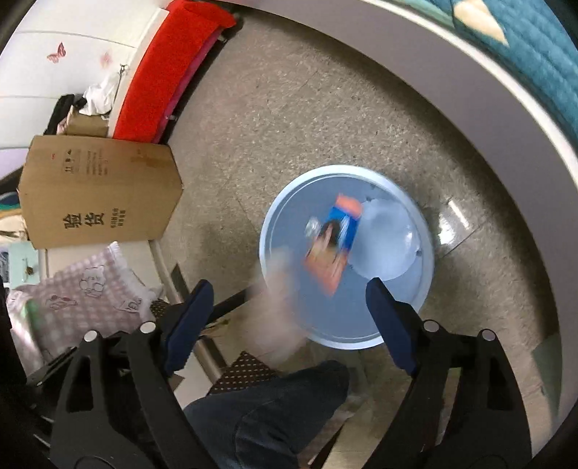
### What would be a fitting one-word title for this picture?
Gripper

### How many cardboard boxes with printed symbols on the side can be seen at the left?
There is one cardboard box with printed symbols.

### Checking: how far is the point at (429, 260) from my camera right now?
0.220 metres

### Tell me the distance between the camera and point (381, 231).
0.433 metres

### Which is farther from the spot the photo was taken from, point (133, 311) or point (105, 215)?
point (105, 215)

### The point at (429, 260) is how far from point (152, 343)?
0.262 metres

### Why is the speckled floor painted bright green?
The floor isn't bright green; it's a speckled greyish-brown.

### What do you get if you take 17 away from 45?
Taking 17 away from 45 leaves 28.

